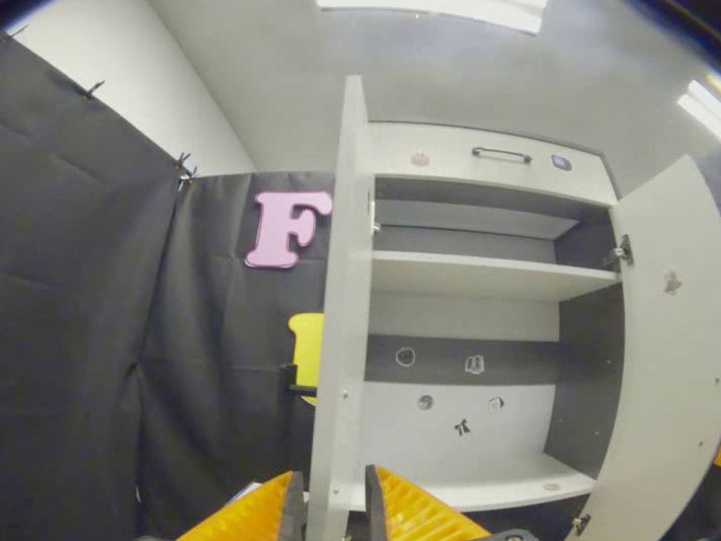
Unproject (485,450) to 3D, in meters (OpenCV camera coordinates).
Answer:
(0.332, 0.498, 0.656)

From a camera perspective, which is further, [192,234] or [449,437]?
[192,234]

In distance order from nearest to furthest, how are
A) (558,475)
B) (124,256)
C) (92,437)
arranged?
(558,475) → (92,437) → (124,256)

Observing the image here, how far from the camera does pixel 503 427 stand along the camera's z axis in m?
0.677

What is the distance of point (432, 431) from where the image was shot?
2.233 feet

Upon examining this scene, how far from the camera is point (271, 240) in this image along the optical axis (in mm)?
987

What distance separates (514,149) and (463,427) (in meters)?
0.729

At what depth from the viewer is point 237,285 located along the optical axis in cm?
94.7

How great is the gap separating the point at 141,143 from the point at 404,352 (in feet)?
4.741

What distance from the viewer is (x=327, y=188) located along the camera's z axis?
1.060 m

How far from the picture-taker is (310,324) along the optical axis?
875mm

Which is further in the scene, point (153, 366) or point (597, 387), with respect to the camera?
point (153, 366)

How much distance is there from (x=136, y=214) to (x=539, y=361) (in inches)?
58.36

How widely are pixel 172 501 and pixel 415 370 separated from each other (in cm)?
99.5

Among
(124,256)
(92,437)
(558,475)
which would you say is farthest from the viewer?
(124,256)

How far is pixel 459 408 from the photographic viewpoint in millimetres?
699

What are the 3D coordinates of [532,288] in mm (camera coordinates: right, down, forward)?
(383, 33, 649)

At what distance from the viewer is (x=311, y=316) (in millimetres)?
885

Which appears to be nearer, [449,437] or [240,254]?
[449,437]

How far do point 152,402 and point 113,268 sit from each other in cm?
56.5

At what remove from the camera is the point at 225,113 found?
224.9cm

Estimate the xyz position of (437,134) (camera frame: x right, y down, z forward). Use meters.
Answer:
(0.159, -0.313, 0.587)

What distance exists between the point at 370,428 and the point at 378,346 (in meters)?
0.227
